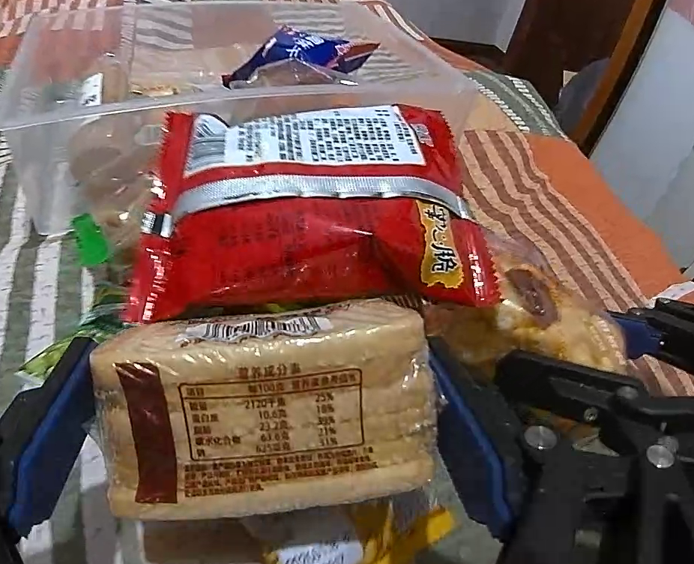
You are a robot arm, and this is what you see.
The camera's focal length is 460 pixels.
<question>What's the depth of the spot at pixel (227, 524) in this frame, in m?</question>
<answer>0.132 meters.</answer>
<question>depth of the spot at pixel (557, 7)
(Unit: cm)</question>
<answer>175.3 centimeters.</answer>
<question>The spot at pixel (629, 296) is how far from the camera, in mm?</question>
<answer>272 millimeters.</answer>
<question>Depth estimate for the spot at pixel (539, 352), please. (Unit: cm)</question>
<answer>14.8 centimeters.</answer>
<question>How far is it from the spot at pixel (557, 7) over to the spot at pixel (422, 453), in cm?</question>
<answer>234.2 centimeters.</answer>
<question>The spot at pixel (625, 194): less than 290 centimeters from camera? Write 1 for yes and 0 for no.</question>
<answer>1</answer>
